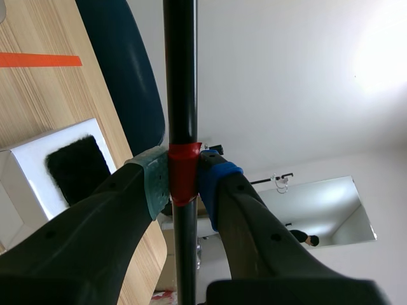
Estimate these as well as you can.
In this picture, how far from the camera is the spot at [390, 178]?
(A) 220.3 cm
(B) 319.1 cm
(A)

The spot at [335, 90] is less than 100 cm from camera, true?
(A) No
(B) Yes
(A)

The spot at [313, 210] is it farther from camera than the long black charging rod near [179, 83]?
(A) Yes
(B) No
(A)

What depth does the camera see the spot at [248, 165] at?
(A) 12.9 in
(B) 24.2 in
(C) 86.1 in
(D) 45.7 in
(C)

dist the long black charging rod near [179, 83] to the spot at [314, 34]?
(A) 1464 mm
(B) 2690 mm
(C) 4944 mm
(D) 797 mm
(A)

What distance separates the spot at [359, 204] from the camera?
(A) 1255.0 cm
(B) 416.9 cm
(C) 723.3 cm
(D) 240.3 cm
(D)

